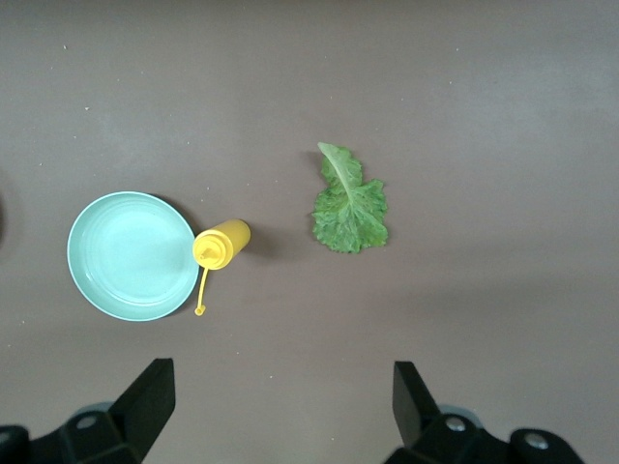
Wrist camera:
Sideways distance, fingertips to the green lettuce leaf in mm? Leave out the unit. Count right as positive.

69

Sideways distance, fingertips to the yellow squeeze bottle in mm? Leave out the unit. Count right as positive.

-93

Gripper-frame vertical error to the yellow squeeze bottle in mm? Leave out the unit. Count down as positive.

-18

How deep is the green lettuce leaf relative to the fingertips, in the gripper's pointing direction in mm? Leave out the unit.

389

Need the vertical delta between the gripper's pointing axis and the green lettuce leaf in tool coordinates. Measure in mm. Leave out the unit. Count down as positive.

-52

